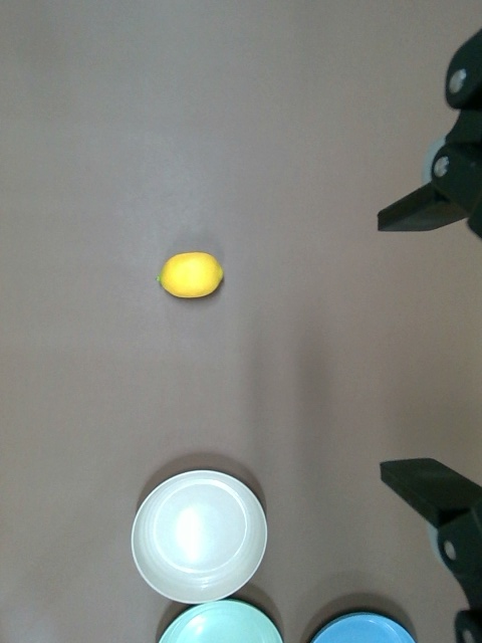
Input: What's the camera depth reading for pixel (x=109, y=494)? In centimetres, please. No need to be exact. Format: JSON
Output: {"result_cm": 57}
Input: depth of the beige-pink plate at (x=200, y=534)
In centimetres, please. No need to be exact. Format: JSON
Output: {"result_cm": 57}
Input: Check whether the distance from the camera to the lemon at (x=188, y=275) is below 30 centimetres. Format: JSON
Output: {"result": false}
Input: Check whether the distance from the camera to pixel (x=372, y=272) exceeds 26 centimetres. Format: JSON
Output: {"result": true}
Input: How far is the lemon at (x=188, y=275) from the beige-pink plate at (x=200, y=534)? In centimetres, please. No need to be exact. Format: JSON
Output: {"result_cm": 38}
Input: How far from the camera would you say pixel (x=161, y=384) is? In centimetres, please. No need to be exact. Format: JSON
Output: {"result_cm": 57}
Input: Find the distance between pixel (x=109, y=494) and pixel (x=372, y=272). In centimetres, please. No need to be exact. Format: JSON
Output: {"result_cm": 51}
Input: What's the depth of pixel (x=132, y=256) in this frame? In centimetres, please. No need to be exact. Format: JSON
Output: {"result_cm": 56}
